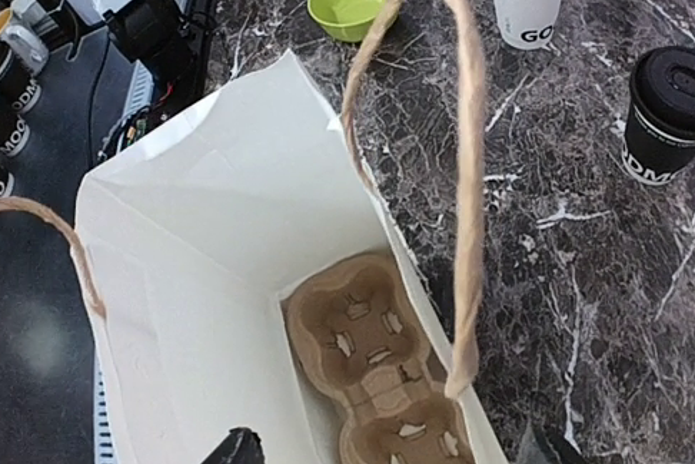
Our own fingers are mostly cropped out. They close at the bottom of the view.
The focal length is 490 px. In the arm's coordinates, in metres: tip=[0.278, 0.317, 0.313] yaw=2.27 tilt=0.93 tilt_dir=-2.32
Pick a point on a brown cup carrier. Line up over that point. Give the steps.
Brown cup carrier: at (406, 454)
Where the gripper would land: (453, 440)
Gap right in the image ≈ -0.038 m
Gap up in the image ≈ -0.011 m
Image right, in the arm's axes = (cos(yaw), sin(yaw)) = (cos(2.27), sin(2.27)) = (-0.644, 0.765)
Image up, in the arm's axes = (-sin(yaw), cos(yaw)) = (-0.765, -0.644)
Move = gap right * image right + gap up * image up = -0.038 * (-0.644, 0.765) + (-0.011) * (-0.765, -0.644) = (0.033, -0.022) m
New position = tip + move = (0.278, 0.317) + (0.033, -0.022) = (0.311, 0.295) m
Distance to move = sqrt(0.033^2 + (-0.022)^2) = 0.040 m
Lined up already (within 0.02 m)? 0.040 >= 0.02, so no
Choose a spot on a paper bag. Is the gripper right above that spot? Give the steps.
Paper bag: at (238, 199)
Where the gripper would land: (453, 440)
Gap right in the image ≈ -0.108 m
Gap up in the image ≈ 0.129 m
Image right, in the arm's axes = (cos(yaw), sin(yaw)) = (cos(2.27), sin(2.27)) = (-0.644, 0.765)
Image up, in the arm's axes = (-sin(yaw), cos(yaw)) = (-0.765, -0.644)
Move = gap right * image right + gap up * image up = -0.108 * (-0.644, 0.765) + 0.129 * (-0.765, -0.644) = (-0.029, -0.166) m
New position = tip + move = (0.278, 0.317) + (-0.029, -0.166) = (0.249, 0.151) m
Distance to move = sqrt((-0.029)^2 + (-0.166)^2) = 0.169 m
Lined up (within 0.02 m)? 0.169 >= 0.02, so no
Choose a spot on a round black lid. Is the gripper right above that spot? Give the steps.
Round black lid: at (682, 88)
Where the gripper would land: (453, 440)
Gap right in the image ≈ 0.196 m
Gap up in the image ≈ 0.228 m
Image right, in the arm's axes = (cos(yaw), sin(yaw)) = (cos(2.27), sin(2.27)) = (-0.644, 0.765)
Image up, in the arm's axes = (-sin(yaw), cos(yaw)) = (-0.765, -0.644)
Move = gap right * image right + gap up * image up = 0.196 * (-0.644, 0.765) + 0.228 * (-0.765, -0.644) = (-0.301, 0.003) m
New position = tip + move = (0.278, 0.317) + (-0.301, 0.003) = (-0.023, 0.320) m
Distance to move = sqrt((-0.301)^2 + 0.003^2) = 0.301 m
Lined up (within 0.02 m)? 0.301 >= 0.02, so no
